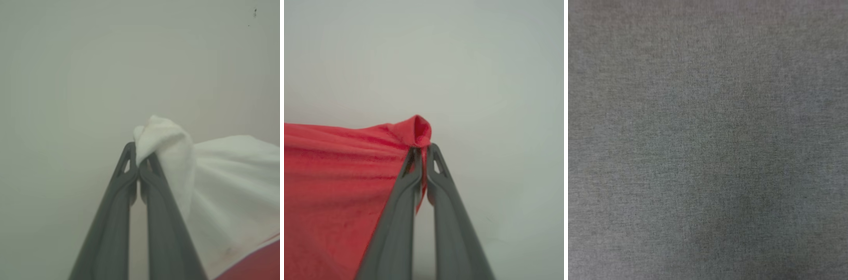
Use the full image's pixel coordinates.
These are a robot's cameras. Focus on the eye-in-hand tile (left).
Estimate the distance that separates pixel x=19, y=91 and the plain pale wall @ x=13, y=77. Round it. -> 2 cm
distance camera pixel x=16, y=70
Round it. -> 31 cm
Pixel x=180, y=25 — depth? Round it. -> 34 cm
